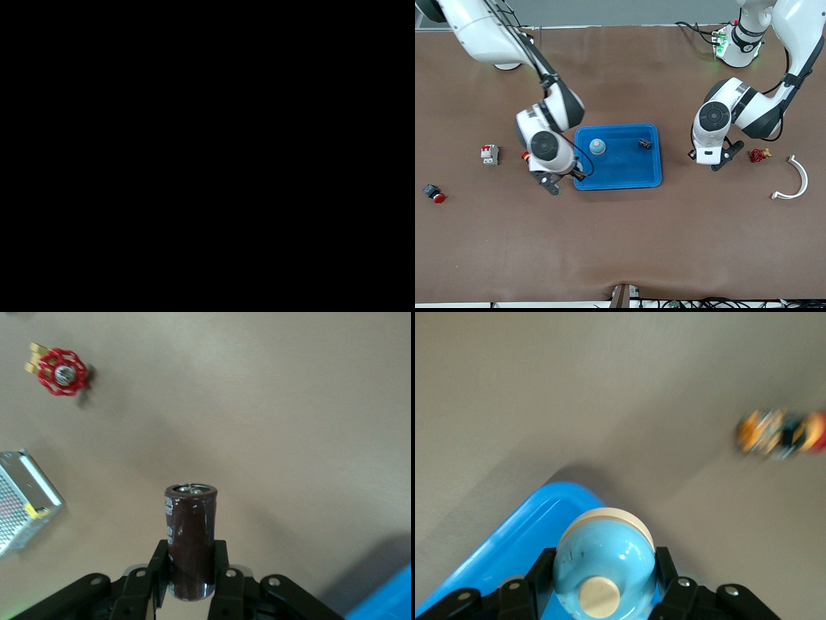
checking depth order, point x=611, y=455 or the light blue bell at x=605, y=565 nearer the camera?
Answer: the light blue bell at x=605, y=565
Quick sanity check: point x=447, y=495 more than 30 cm out from the camera?
Answer: no
Depth comparison between point x=751, y=594 and point x=759, y=462: which is farther?
Answer: point x=759, y=462
At what distance from the camera does point x=463, y=561 appear?
Answer: 23 cm
What's nearer the camera in this picture, point x=437, y=462 or point x=721, y=583?
Answer: point x=437, y=462
Between the light blue bell at x=605, y=565 and point x=463, y=561, how far is it?
Answer: 18 cm
Let me check the distance from point x=447, y=495 to point x=759, y=462.
Answer: 32 cm
What distance is there between point x=611, y=455 and point x=751, y=594?
Answer: 17 cm
